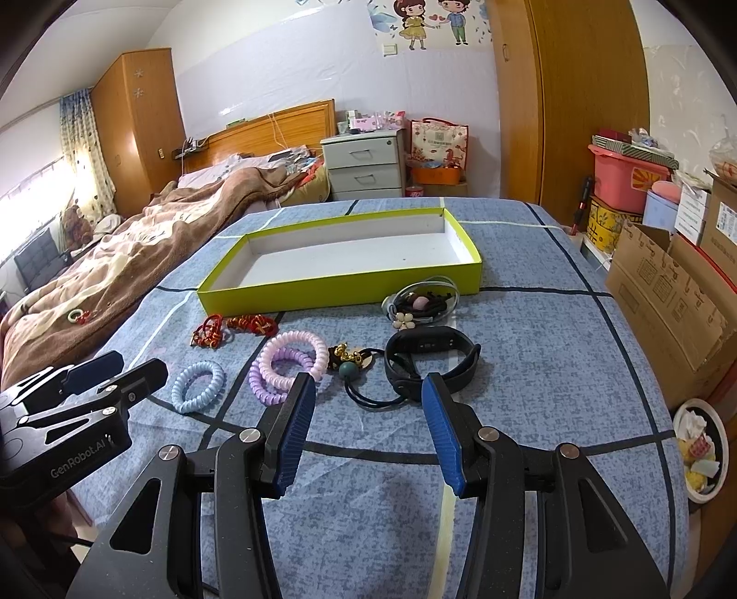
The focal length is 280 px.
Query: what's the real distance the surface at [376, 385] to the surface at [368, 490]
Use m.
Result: It's about 0.073 m.
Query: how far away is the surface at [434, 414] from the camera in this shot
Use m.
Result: It's roughly 0.098 m from the lens.
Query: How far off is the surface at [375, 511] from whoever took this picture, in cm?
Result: 11.7 cm.
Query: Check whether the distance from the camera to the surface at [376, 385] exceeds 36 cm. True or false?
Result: false
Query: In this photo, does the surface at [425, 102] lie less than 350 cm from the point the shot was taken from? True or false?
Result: true
